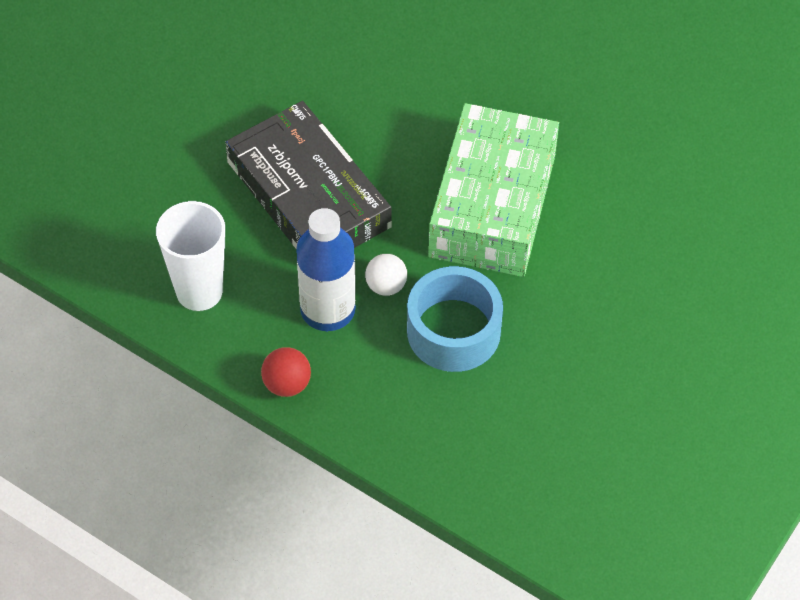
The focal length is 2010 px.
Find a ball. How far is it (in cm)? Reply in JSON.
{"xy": [286, 372], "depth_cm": 197.5}
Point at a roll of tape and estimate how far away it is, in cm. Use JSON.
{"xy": [460, 290], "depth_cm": 205.9}
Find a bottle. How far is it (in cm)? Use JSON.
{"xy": [326, 272], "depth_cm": 196.2}
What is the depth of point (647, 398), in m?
2.015
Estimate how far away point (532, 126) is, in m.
2.117
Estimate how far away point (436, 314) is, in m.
2.066
